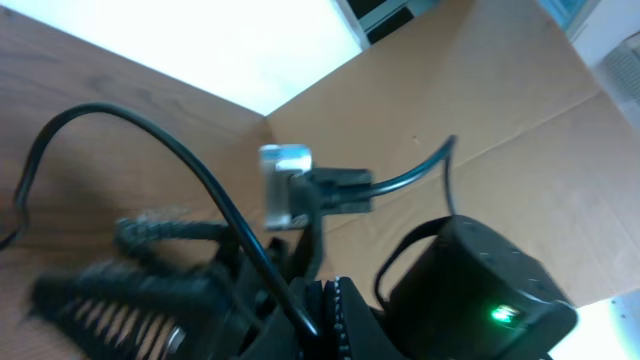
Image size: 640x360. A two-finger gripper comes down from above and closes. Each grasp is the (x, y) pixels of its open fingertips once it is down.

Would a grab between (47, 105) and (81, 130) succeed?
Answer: Yes

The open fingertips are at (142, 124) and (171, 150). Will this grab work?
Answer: Yes

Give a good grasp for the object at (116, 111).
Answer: [[56, 108], [87, 124]]

